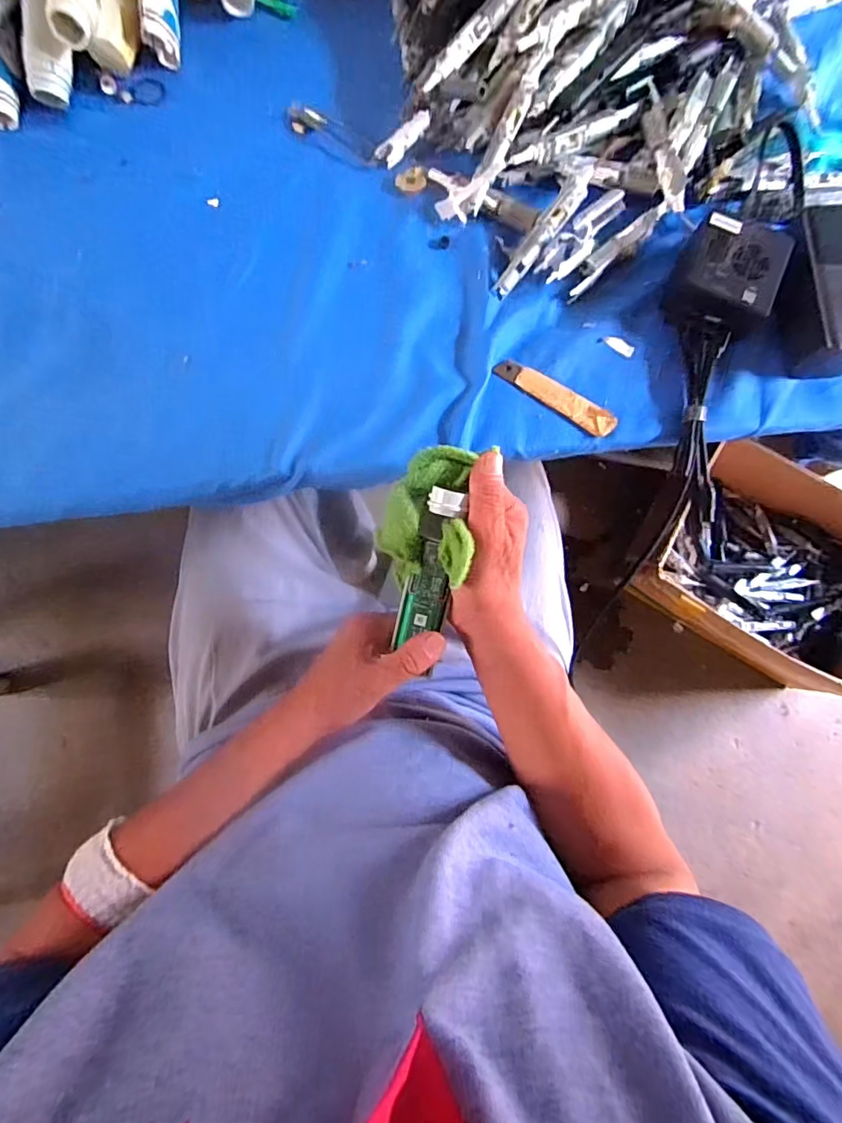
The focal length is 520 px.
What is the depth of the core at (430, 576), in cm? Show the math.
Edges: (437, 487), (398, 650)
Actual size ≈ 11.7 cm
Apparent size = √((437 - 398)² + (650 - 487)²) = 168 px
Depth = focal length · actual size / apparent size = 520 · 11.7 / 168 = 36.2 cm
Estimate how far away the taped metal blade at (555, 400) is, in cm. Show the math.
Edges: (497, 364), (613, 432)
Actual size ≈ 11.4 cm
Apparent size = √((613 - 497)² + (432 - 364)²) = 134 px
Depth = focal length · actual size / apparent size = 520 · 11.4 / 134 = 44.2 cm
